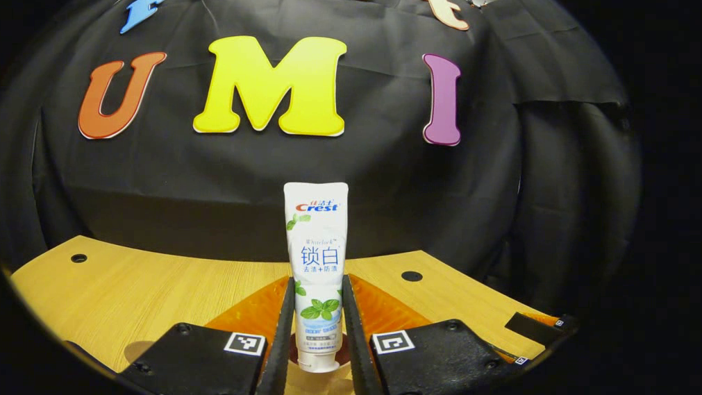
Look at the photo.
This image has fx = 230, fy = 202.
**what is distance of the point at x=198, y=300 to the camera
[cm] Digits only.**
28

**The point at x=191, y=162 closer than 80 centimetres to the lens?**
yes

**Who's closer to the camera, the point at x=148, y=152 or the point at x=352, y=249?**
point at x=148, y=152

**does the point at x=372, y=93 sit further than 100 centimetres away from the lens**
no

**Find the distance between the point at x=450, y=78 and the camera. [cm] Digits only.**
52

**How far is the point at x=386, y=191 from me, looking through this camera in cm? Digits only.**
53

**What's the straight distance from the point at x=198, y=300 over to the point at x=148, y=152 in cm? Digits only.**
37

